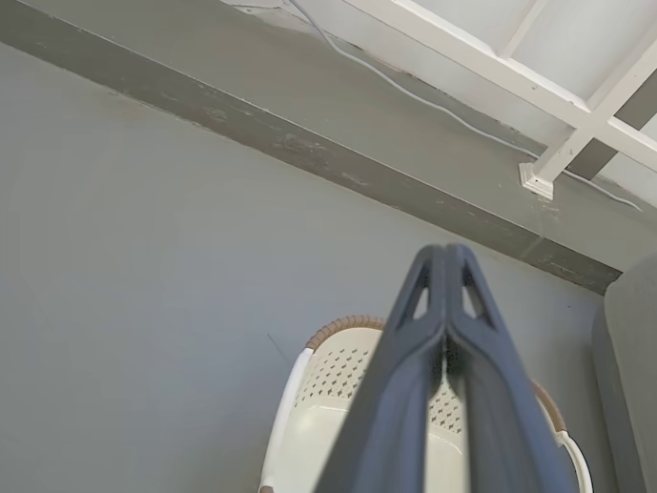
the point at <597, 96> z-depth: 27.7 in
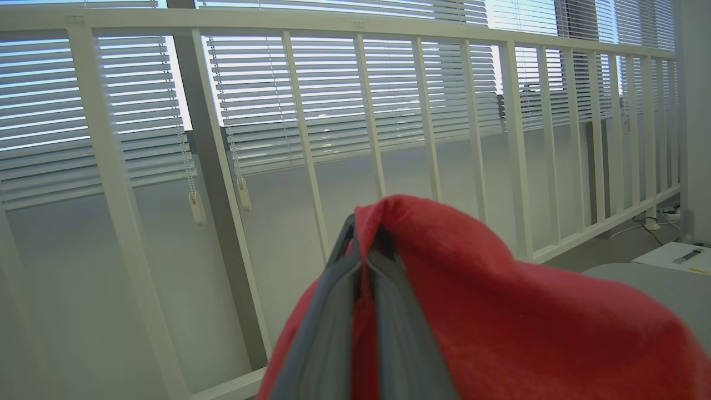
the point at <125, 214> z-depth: 19.1 in
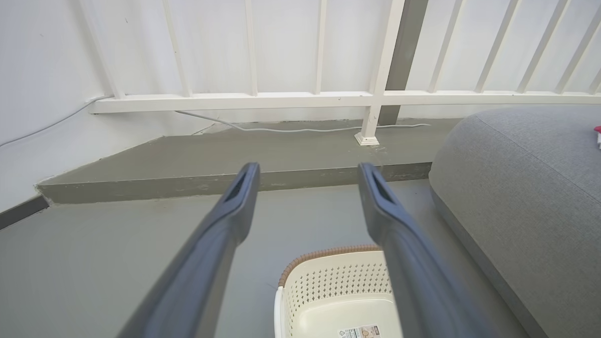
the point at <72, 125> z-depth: 25.5 in
